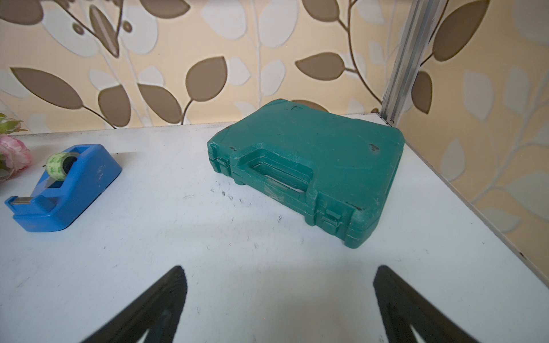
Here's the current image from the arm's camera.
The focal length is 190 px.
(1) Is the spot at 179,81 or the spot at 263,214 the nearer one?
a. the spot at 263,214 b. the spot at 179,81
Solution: a
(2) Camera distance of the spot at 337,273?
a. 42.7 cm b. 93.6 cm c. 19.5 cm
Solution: c
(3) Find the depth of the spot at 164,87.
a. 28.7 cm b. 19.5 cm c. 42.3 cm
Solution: c
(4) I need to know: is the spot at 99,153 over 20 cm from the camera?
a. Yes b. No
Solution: a
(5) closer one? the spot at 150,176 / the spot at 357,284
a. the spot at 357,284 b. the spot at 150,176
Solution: a
